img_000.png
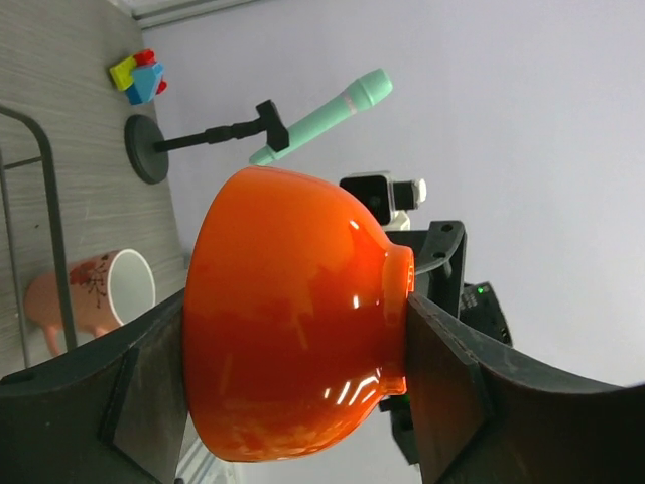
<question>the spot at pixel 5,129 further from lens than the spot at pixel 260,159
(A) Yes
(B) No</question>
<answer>B</answer>
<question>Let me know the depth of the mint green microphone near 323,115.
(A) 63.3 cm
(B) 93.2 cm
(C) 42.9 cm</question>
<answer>A</answer>
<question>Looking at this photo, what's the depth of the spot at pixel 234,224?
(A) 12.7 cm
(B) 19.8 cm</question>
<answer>A</answer>
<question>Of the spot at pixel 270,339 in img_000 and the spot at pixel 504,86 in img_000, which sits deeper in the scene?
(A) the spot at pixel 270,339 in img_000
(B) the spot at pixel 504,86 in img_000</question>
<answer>B</answer>
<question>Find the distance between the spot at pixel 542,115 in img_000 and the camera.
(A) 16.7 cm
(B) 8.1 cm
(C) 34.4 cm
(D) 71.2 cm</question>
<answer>D</answer>
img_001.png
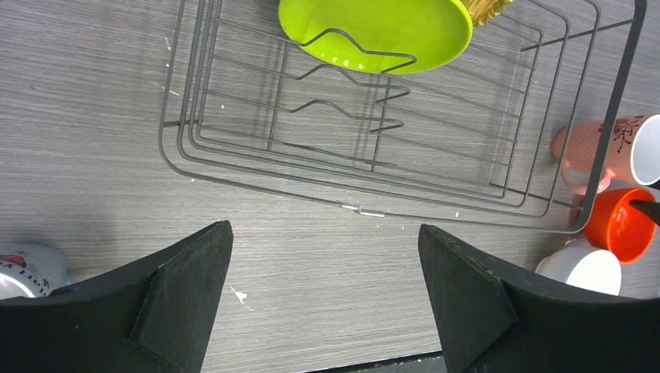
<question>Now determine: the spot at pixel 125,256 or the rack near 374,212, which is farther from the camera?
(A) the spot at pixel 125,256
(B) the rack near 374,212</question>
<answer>B</answer>
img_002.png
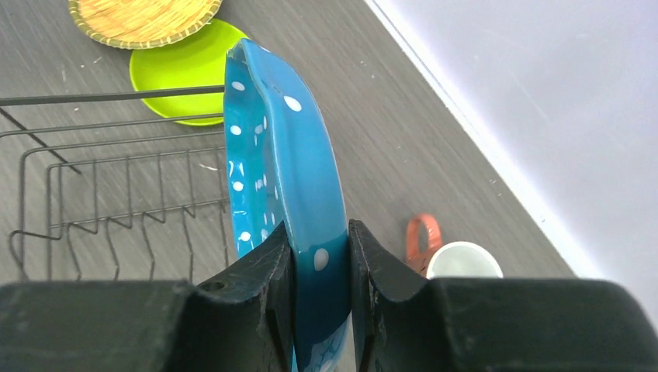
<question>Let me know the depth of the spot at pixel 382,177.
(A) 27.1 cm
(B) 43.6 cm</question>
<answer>B</answer>
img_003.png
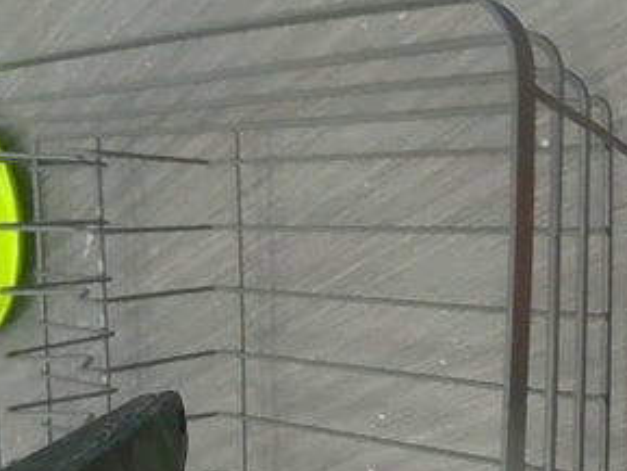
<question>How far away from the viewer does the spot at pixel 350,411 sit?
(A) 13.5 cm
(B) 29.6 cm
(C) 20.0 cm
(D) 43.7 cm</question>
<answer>D</answer>
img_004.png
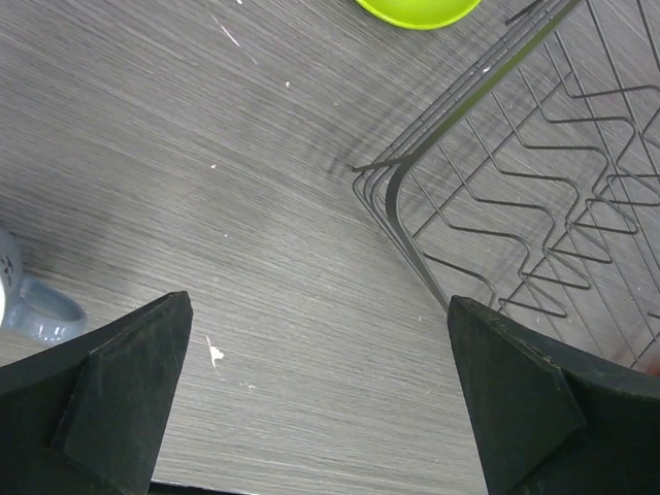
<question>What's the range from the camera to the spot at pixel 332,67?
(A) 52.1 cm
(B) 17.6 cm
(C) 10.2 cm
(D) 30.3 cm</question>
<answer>D</answer>
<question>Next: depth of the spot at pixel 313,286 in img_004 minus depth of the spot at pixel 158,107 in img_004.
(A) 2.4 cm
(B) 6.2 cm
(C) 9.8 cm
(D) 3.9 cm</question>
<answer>B</answer>
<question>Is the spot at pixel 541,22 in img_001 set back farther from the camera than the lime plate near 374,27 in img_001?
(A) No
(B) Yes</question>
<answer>B</answer>
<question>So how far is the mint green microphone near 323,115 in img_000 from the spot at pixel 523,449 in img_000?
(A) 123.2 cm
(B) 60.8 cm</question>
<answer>B</answer>
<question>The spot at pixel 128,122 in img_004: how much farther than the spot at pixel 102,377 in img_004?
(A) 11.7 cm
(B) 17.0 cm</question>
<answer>B</answer>
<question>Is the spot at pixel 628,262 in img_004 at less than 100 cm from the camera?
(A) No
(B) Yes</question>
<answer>B</answer>
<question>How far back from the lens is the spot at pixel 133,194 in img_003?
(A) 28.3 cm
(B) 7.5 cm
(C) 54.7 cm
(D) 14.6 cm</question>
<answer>C</answer>
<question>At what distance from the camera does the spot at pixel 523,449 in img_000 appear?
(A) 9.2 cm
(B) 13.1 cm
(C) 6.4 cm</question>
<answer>C</answer>
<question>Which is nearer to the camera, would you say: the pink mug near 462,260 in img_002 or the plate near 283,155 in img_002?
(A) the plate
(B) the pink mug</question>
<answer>A</answer>
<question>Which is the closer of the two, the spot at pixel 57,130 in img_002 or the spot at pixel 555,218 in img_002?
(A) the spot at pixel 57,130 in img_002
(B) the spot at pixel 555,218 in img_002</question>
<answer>A</answer>
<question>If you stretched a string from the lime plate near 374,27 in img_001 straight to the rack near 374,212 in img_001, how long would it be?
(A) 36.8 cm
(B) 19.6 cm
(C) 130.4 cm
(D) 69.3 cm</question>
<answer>B</answer>
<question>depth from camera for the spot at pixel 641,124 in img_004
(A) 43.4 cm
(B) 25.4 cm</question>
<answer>A</answer>
